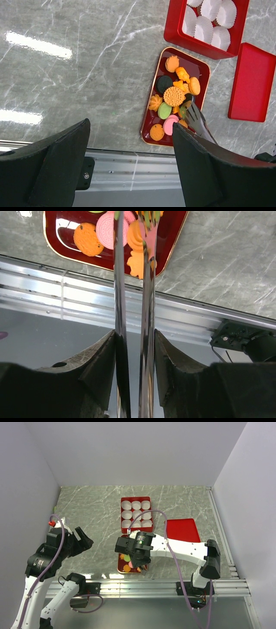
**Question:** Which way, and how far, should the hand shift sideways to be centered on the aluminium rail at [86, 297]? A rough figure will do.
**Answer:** Looks like 9 centimetres to the left.

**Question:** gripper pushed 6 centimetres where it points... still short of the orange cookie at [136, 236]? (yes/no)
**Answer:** Yes

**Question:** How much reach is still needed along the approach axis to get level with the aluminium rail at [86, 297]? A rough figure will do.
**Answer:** Still 13 centimetres.

